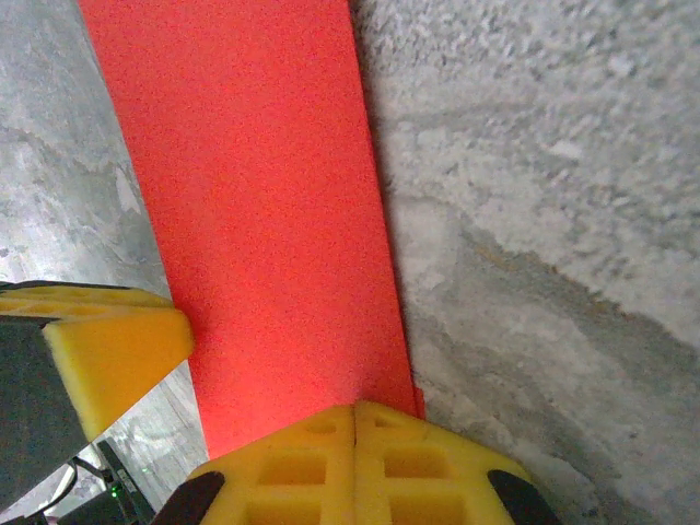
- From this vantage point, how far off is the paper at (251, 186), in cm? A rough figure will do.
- approx. 9cm
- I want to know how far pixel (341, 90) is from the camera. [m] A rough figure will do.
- approx. 0.07m
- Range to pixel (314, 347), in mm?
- approx. 96mm
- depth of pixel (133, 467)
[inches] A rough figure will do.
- approx. 16in
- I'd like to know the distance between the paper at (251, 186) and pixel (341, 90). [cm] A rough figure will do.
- approx. 4cm
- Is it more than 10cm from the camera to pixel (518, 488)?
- nope
